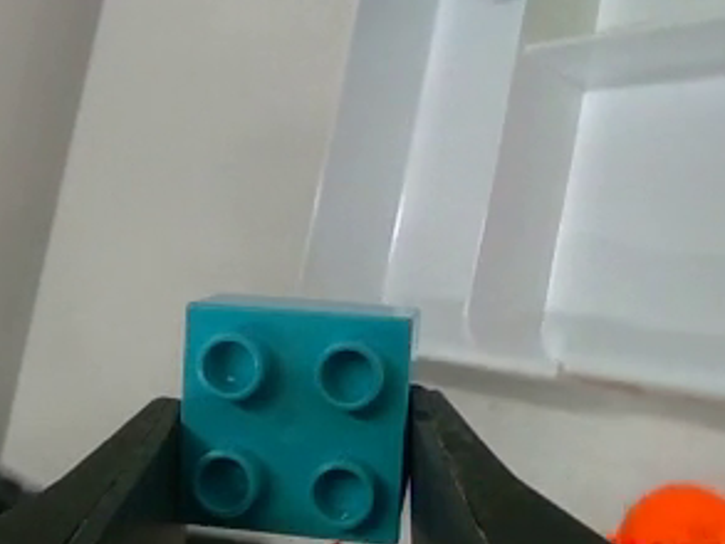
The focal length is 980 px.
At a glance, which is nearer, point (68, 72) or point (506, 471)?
point (506, 471)

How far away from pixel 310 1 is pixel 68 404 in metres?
0.31

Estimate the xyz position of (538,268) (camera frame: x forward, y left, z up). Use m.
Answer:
(0.327, -0.058, 0.001)

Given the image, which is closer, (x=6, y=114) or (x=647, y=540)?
(x=647, y=540)

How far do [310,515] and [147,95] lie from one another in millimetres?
546

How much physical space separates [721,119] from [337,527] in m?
0.21

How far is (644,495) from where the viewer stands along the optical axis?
0.953ft

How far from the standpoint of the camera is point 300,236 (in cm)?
46.3

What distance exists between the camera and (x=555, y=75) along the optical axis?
32.8 cm

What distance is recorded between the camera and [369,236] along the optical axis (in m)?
0.40

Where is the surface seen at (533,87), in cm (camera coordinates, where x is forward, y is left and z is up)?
(32.1, -5.5, 6.0)

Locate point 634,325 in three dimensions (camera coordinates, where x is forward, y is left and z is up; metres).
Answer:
(0.303, -0.083, -0.016)

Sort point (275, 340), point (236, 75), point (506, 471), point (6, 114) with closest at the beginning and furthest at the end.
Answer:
point (506, 471) → point (275, 340) → point (236, 75) → point (6, 114)

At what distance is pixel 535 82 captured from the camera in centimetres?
32.2

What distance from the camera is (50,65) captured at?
790mm

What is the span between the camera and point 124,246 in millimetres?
617

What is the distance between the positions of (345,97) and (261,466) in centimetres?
27.0

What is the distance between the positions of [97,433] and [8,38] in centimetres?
35.3

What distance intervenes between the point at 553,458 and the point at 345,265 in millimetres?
116

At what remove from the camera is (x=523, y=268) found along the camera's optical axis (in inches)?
12.66

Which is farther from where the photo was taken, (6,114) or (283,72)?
(6,114)

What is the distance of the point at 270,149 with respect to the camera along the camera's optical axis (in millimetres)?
501

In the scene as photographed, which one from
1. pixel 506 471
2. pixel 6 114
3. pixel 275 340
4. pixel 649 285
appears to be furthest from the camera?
pixel 6 114
